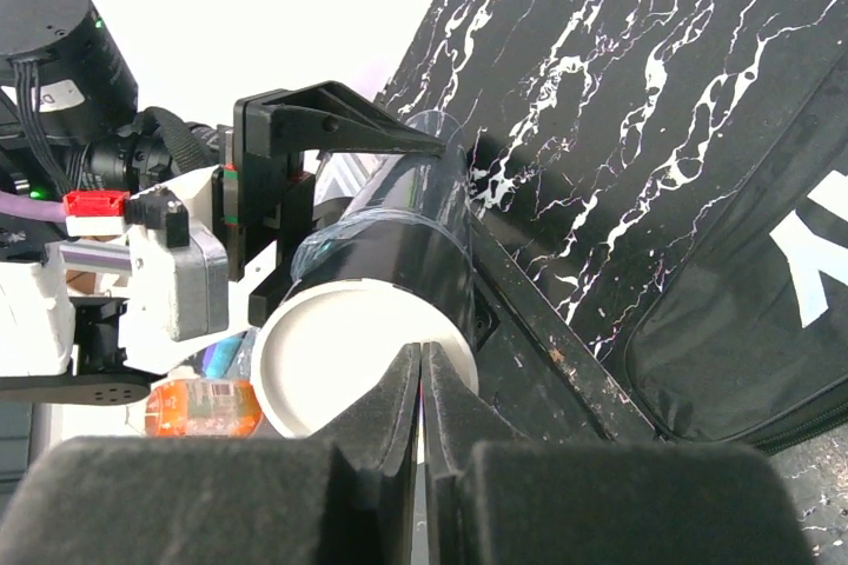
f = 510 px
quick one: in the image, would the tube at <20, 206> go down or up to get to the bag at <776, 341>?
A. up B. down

B. down

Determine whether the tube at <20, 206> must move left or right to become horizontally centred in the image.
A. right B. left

A. right

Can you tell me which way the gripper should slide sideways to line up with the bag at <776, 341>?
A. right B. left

A. right

